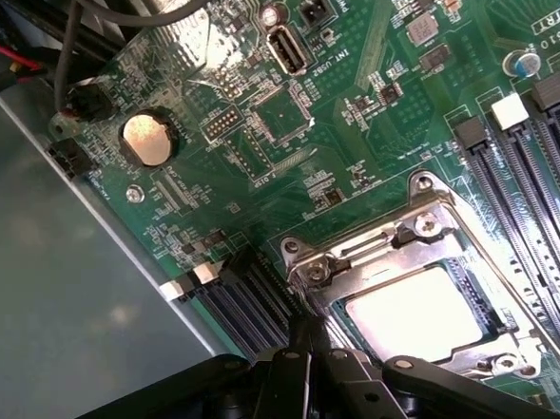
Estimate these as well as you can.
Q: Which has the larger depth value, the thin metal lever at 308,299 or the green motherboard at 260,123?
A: the thin metal lever
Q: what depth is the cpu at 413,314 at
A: around 14.6 cm
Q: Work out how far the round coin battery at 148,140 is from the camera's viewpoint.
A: around 14.3 cm
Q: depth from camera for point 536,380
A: around 15.6 cm
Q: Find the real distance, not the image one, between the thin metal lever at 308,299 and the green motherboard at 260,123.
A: around 7.5 cm
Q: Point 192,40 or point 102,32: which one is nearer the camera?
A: point 192,40
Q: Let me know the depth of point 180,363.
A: around 16.5 cm
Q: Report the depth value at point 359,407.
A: around 7.8 cm
